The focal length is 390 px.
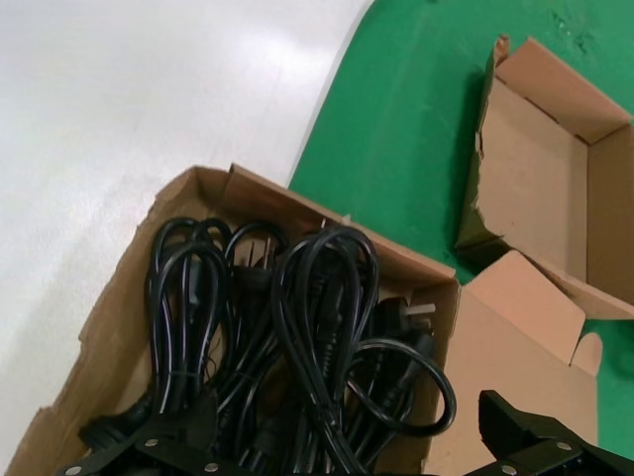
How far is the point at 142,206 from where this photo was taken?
0.879 ft

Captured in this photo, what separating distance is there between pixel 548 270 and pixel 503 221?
0.08 meters

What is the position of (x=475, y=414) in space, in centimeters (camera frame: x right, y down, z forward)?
(11.2, 12.5, 27.8)

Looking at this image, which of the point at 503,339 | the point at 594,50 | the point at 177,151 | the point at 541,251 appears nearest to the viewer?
the point at 177,151

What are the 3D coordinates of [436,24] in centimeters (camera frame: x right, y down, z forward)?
(13.5, -24.9, 44.3)

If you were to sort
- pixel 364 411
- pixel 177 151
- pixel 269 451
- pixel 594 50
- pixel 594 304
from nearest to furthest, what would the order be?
1. pixel 269 451
2. pixel 364 411
3. pixel 177 151
4. pixel 594 304
5. pixel 594 50

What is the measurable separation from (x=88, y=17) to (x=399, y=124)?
0.899 ft

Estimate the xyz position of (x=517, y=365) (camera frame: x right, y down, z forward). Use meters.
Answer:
(0.163, 0.103, 0.316)

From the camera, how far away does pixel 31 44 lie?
0.880ft

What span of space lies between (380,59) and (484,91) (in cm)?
11.6

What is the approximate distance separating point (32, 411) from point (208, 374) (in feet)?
0.32

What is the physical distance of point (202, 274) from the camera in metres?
0.24

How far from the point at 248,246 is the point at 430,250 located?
0.17m

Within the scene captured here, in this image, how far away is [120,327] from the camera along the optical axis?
0.726 ft

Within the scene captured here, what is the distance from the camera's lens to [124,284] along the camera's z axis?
21.5 cm

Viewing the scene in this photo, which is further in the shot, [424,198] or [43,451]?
[424,198]

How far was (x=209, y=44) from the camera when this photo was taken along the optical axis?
323 millimetres

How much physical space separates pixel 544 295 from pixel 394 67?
0.853ft

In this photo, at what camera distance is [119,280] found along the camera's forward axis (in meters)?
0.21

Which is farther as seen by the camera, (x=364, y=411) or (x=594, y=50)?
(x=594, y=50)

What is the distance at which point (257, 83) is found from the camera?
0.33 metres

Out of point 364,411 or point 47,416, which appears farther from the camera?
point 364,411

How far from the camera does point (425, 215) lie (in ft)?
1.19
